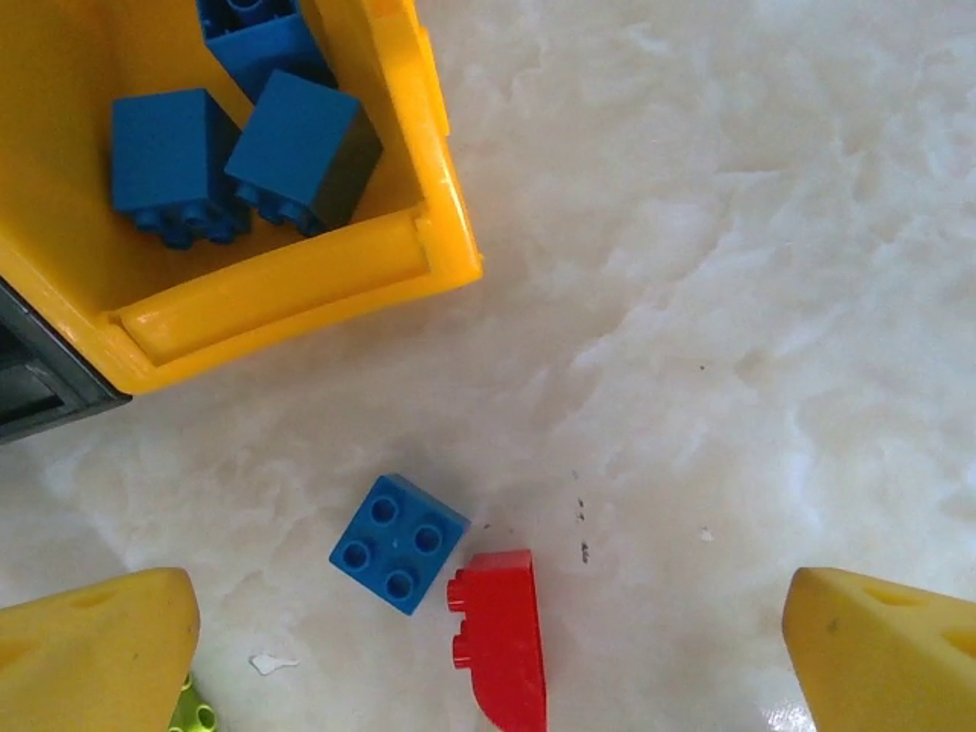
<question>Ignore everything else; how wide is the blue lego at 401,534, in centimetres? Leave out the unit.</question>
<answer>3.1</answer>
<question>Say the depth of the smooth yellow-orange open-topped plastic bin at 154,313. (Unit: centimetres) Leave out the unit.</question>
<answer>17.3</answer>
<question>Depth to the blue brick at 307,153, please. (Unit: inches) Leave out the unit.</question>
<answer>7.4</answer>
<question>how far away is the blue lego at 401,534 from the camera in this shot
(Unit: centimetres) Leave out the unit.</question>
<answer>18.6</answer>
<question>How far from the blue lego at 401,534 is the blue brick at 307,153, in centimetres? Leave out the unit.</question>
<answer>12.3</answer>
